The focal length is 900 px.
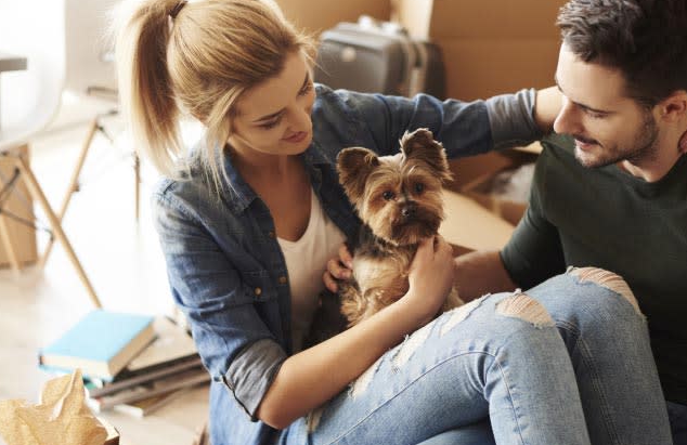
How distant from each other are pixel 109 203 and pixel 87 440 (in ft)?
7.99

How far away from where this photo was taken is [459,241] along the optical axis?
2.37 metres

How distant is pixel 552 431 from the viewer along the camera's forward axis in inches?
49.0

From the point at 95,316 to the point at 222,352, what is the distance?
3.67 feet

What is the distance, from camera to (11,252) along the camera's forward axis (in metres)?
3.04

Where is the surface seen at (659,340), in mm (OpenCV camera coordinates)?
(573, 214, 1632)

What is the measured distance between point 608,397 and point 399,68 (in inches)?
67.4

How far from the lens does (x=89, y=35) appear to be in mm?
2943

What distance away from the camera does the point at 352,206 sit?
5.49 ft

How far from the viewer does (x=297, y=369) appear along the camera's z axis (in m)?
1.45

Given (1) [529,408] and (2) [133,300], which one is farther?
(2) [133,300]

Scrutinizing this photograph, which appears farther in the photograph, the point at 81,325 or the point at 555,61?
the point at 555,61

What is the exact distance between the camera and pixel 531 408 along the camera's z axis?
1.26 m

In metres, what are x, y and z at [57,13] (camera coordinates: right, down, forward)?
(-0.86, -0.63, 2.69)

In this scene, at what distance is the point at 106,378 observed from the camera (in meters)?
2.28

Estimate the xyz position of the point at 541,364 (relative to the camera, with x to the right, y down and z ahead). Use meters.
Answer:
(0.28, 0.20, 1.28)

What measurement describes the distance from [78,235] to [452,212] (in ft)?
5.21

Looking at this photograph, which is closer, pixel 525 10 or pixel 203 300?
pixel 203 300

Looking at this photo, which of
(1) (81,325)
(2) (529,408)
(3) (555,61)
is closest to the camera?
(2) (529,408)

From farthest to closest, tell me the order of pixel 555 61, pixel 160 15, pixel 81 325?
pixel 555 61
pixel 81 325
pixel 160 15

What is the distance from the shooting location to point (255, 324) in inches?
59.1

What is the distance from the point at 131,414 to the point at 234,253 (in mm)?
1019

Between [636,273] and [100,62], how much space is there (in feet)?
6.68
